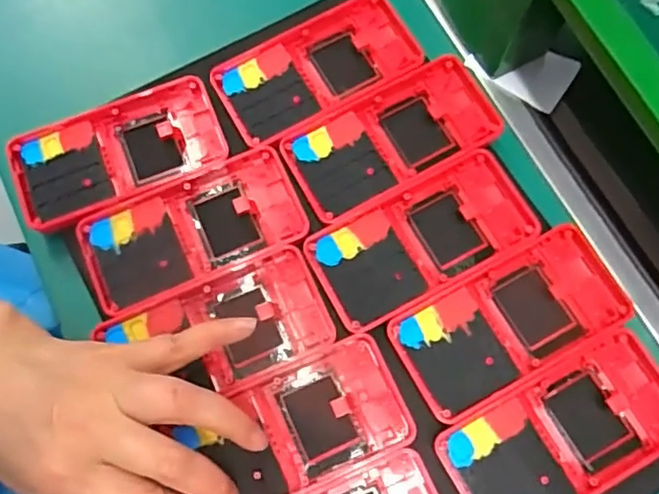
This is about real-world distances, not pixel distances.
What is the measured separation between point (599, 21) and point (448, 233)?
161 millimetres

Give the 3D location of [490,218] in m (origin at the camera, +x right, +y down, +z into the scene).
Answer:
(0.092, -0.016, 0.349)

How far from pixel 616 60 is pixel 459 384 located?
6.87 inches

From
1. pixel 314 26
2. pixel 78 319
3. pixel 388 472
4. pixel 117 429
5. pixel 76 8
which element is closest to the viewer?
pixel 117 429

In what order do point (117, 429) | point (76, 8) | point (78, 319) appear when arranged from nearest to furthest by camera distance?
1. point (117, 429)
2. point (78, 319)
3. point (76, 8)

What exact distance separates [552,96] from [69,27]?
2.789 ft

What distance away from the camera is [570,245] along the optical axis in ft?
1.120

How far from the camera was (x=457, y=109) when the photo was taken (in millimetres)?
371

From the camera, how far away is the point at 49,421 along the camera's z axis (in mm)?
254

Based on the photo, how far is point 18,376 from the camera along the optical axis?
0.893 ft

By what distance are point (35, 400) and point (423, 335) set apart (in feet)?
0.635

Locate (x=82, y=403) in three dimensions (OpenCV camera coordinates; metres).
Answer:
(-0.109, 0.069, 0.259)

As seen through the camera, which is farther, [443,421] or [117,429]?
[443,421]

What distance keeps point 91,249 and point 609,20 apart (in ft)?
0.956

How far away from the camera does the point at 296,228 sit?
0.339 meters

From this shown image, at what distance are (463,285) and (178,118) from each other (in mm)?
199

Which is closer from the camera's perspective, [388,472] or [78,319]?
[388,472]

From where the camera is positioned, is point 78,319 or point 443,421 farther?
point 78,319

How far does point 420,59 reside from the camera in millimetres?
370

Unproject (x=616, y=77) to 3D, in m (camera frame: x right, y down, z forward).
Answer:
(0.133, -0.078, 0.284)

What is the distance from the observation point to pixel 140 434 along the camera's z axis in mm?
263

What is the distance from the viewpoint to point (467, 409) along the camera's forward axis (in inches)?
12.18

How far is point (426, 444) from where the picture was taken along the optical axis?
1.015 ft
